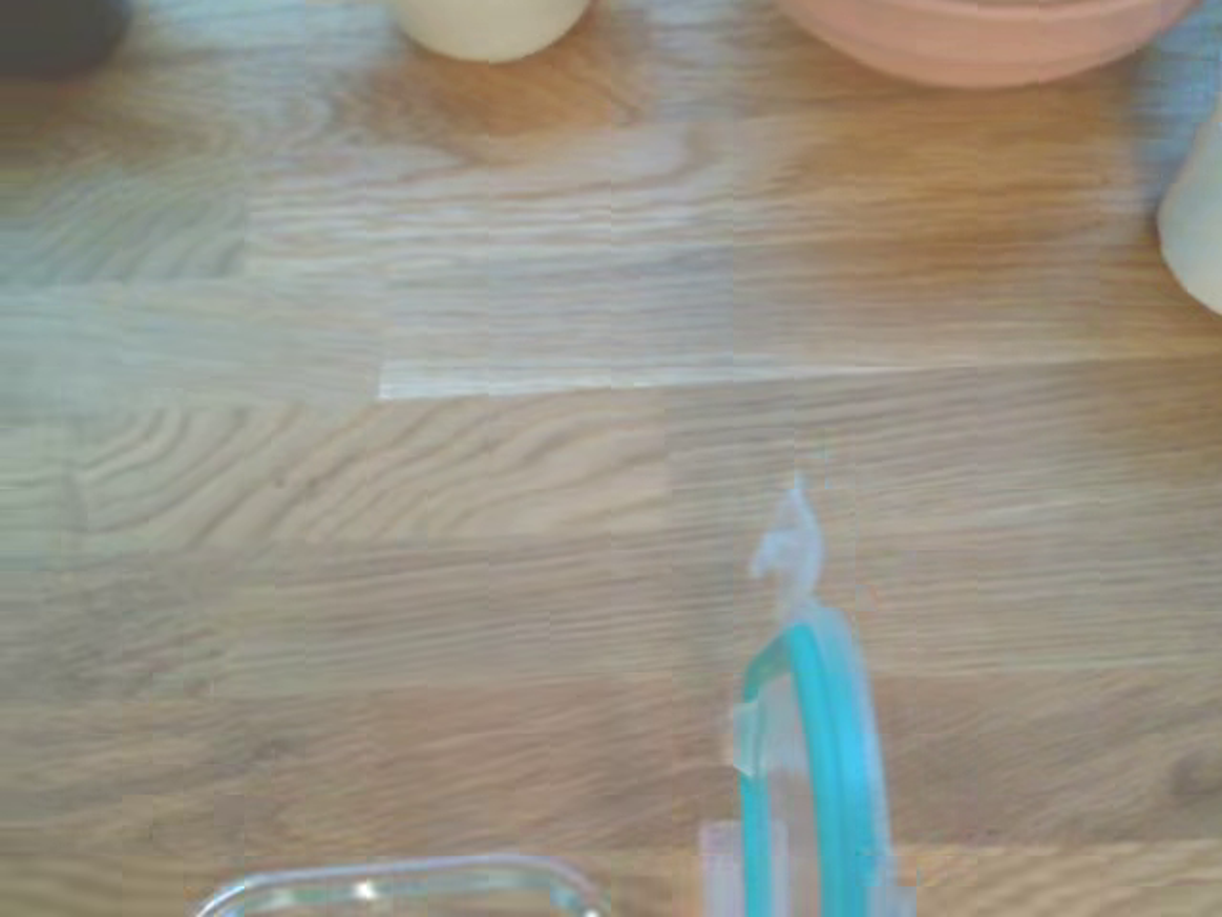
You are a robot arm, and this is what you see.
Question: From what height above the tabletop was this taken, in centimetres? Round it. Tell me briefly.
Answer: It's 37 centimetres up.

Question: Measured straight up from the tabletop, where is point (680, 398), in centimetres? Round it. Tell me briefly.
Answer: Its height is 0 centimetres.

